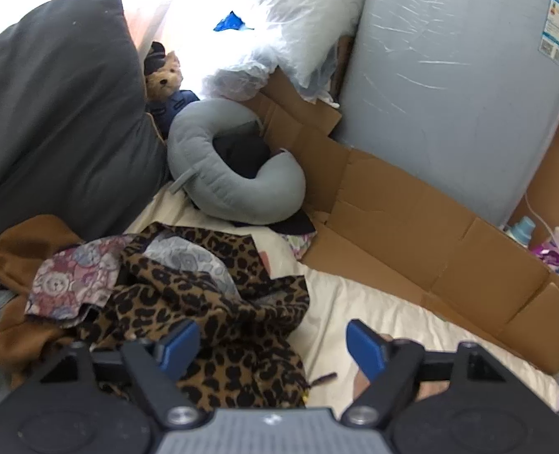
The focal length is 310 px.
**Question:** Give me the range from the camera to point (511, 188). Give it in centimeters. Tell me briefly.
**Answer:** 48.1 cm or so.

**Question:** I want to know how far point (408, 42) is from the camera. Give it in centimeters. Tell me briefly.
**Answer:** Its depth is about 46.6 cm.

**Question:** Say whether point (318, 150) sits closer to the lens than point (90, 126) does. Return a boolean.
**Answer:** false

**Question:** From the camera's viewpoint, is point (431, 238) closer in than point (245, 250)? Return a boolean.
**Answer:** false

**Question:** What distance is there between point (431, 238) and point (318, 150) (centimeters)? Tell me briefly.
**Answer:** 30.7 cm or so.

**Question:** distance from camera to point (418, 330) (centimeters)? Tell me briefly.
**Answer:** About 52.0 cm from the camera.

**Question:** Using depth, how far is point (418, 330) from point (408, 42) (centimeters)? Tell me briefly.
**Answer:** They're about 55.6 cm apart.

